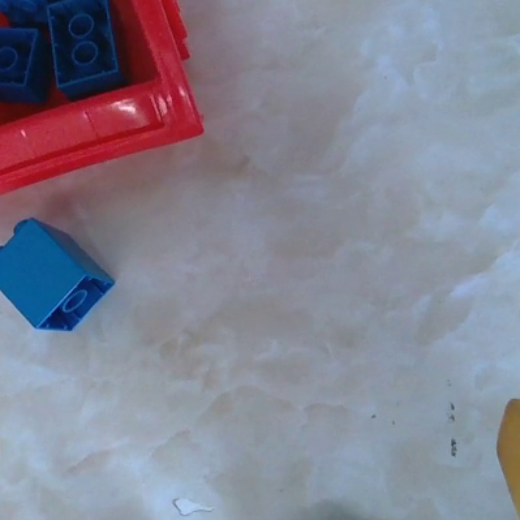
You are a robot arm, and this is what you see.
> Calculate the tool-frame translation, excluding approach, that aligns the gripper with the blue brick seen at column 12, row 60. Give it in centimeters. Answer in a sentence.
It's 11.9 centimeters to the left and 3.8 centimeters up in the gripper's frame.
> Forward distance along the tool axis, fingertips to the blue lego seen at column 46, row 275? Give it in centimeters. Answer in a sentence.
I'd say 12.0 centimeters.
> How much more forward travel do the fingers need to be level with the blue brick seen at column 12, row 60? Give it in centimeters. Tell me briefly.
The blue brick seen at column 12, row 60: 20.5 centimeters.
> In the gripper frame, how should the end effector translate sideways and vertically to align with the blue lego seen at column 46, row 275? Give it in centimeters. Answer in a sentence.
In the gripper's frame, pointing the fingers straight at the blue lego seen at column 46, row 275 calls for a shift of 8.5 centimeters to the left and 3.9 centimeters down.
